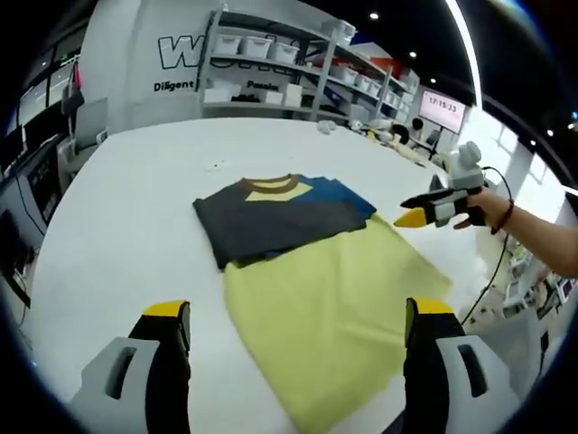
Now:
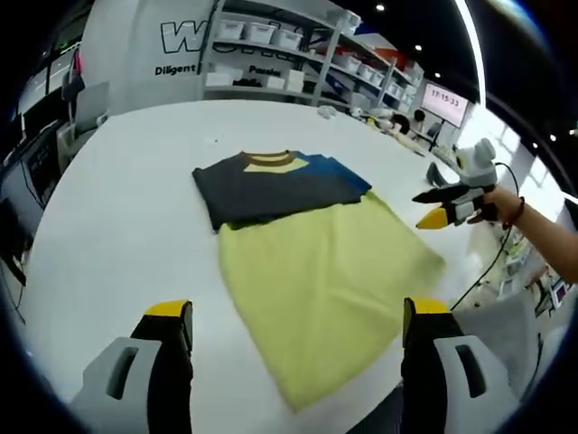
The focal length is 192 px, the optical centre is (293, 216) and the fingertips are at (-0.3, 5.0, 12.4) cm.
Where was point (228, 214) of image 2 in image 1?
[233, 252]
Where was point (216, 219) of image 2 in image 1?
[220, 257]
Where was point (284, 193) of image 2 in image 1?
[289, 224]
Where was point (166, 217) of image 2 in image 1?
[169, 253]
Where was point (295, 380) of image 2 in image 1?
[306, 411]
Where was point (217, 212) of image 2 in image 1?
[221, 249]
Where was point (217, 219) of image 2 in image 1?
[221, 257]
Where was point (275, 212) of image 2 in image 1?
[281, 247]
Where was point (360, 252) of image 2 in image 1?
[367, 282]
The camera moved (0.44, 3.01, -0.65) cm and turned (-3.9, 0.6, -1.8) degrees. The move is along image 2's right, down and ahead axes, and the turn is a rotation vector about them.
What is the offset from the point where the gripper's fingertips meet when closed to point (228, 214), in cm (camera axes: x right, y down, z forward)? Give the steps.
Same point in image 1: (233, 252)
Lens distortion: small
With the camera's turn undone = (233, 252) rotated by (3.9, -0.6, 1.8) degrees = (231, 237)
Disparity in y = 237 - 214 = 23 px
Pixels from centre = 237 - 216 = 21 px
Depth = (focal length · move down - pixels from centre · move ahead) / disparity = (192 · 3.01 - 21 · (-0.65)) / 23 = (577.92 - (-13.65)) / 23 = 591.57 / 23 = 25.7 cm
Right of the camera ≈ -8.9 cm
Down from the camera ≈ -0.3 cm
From the fingertips = (right, down, depth) - fingertips = (-8.9, -0.3, 25.7) - (-0.3, 5.0, 12.4) = (-8.6, -5.3, 13.3) cm
Between the fingers? no
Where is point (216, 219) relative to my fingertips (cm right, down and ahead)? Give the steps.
Same point in image 1: (220, 257)
Lens distortion: too large to triangulate
Depth by eye ≈ 24.3 cm
Right of the camera ≈ -10.3 cm
Down from the camera ≈ 0.3 cm
From the fingertips = (right, down, depth) - fingertips = (-10.3, 0.3, 24.3) - (-0.3, 5.0, 12.4) = (-10.0, -4.7, 11.9) cm
Between the fingers? no
